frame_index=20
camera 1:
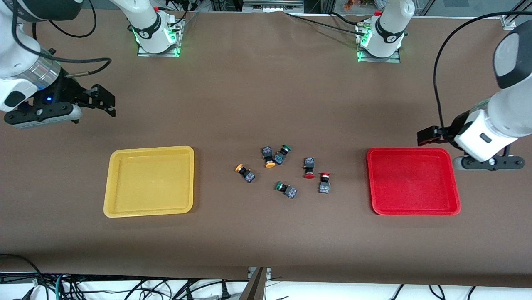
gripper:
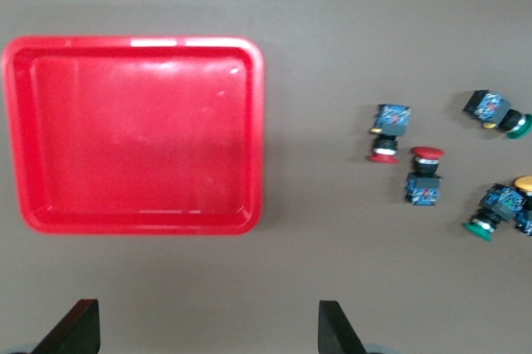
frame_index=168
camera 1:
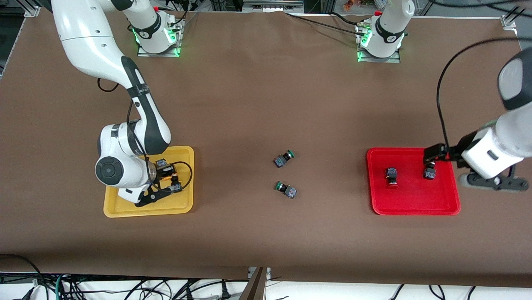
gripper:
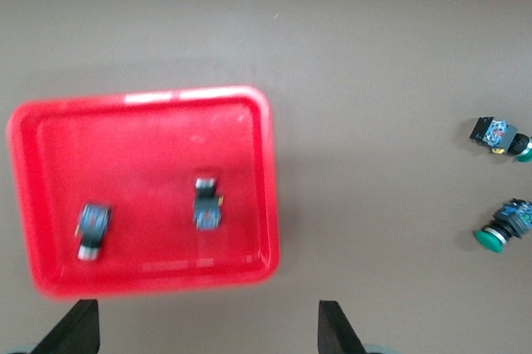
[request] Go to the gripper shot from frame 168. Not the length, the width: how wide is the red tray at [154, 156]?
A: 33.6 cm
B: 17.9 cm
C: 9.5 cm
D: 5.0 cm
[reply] A: 33.6 cm
